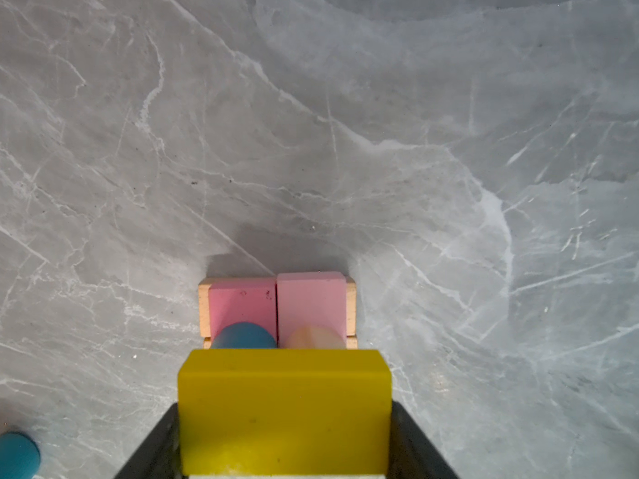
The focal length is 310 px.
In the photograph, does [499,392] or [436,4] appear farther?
[499,392]

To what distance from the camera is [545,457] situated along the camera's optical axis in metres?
0.184

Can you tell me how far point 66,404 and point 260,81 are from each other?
192 millimetres

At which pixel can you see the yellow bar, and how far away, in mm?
(283, 390), 85 mm

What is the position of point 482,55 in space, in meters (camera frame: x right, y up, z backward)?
(0.076, 0.082, -0.157)

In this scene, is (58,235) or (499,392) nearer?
(58,235)

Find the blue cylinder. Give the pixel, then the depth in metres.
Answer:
(243, 336), 0.118 metres

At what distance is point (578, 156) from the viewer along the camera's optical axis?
16.7 cm

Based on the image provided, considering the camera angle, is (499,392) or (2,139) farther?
(499,392)

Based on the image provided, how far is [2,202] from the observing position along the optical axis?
13.9cm

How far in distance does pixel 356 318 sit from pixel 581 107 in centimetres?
14.6

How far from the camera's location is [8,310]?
145mm

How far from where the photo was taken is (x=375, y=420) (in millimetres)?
88

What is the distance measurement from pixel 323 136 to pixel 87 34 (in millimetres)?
122

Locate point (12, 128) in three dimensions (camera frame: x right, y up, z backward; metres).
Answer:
(-0.152, 0.051, -0.136)

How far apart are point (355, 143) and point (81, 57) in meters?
0.138

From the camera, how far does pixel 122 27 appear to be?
0.138 m

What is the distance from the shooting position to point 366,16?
0.492ft

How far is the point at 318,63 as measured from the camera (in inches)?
5.89
